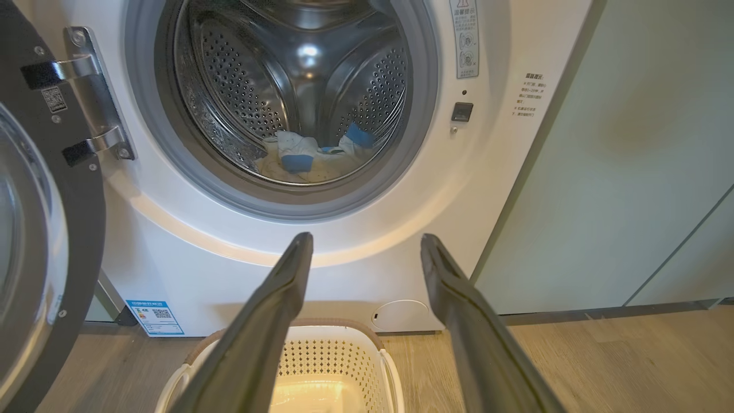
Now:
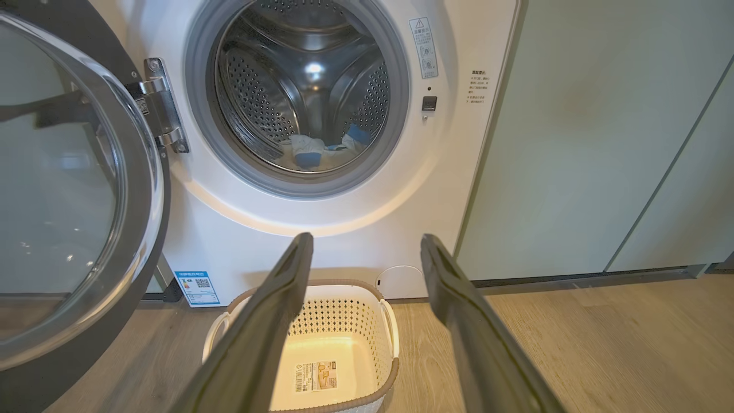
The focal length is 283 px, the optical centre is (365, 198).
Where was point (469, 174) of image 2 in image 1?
[500, 201]
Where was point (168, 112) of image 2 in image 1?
[103, 105]
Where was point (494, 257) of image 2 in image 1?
[511, 291]
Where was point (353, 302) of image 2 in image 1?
[345, 343]
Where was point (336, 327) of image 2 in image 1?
[323, 368]
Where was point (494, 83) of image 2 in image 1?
[551, 92]
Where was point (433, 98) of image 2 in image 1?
[468, 106]
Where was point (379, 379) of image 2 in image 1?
out of view
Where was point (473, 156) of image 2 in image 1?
[508, 180]
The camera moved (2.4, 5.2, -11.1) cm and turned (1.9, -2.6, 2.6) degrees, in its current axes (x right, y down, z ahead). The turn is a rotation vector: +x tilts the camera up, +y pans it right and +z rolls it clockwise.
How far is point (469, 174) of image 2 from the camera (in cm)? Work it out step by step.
Same point in image 1: (500, 201)
Lens distortion: small
Without the rotation = (500, 201) rotated by (-1.9, 2.6, -2.6) degrees = (516, 204)
Parallax in x = 516 − 469 = 47 px
Pixels from centre = 516 − 365 = 151 px
Depth = (focal length × move right − pixels from centre × move ahead) ÷ parallax = (283 × 2.4 − 151 × (-11.1)) ÷ 47 = (679.2 − (-1676.1)) ÷ 47 = 2355.3 ÷ 47 = 50.1 cm
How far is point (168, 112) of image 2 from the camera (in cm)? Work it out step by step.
Same point in image 1: (103, 105)
Lens distortion: too large to triangulate
Estimated depth ≈ 40.9 cm
